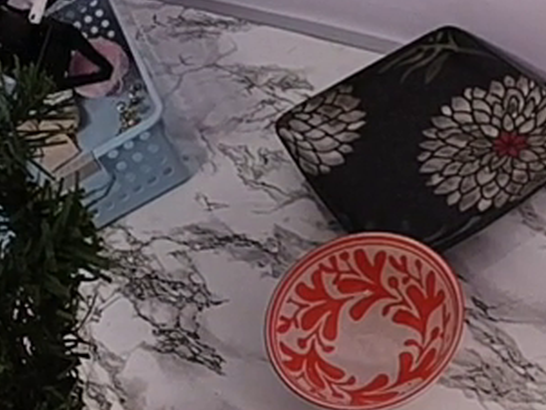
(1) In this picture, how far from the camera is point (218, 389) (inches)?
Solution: Somewhere near 16.2 in.
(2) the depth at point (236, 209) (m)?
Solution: That's 0.506 m.
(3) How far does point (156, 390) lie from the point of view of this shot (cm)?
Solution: It's about 42.4 cm away.
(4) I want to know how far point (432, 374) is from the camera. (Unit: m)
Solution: It's 0.317 m away.
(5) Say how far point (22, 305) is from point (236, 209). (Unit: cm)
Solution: They're about 32.8 cm apart.
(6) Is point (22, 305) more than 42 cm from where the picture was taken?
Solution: No
